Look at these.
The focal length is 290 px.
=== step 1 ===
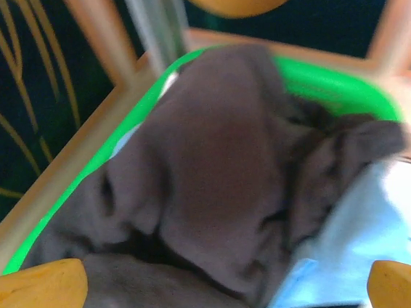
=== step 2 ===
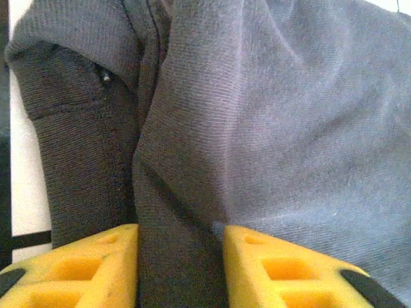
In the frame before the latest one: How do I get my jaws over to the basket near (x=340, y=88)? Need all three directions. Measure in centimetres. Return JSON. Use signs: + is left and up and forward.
{"left_cm": -12.5, "up_cm": 1.3, "forward_cm": 24.9}
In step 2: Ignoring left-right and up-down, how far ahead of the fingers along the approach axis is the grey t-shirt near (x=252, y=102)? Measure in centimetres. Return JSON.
{"result_cm": 4.3}
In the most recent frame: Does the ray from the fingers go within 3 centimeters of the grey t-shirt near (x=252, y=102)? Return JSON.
{"result": false}
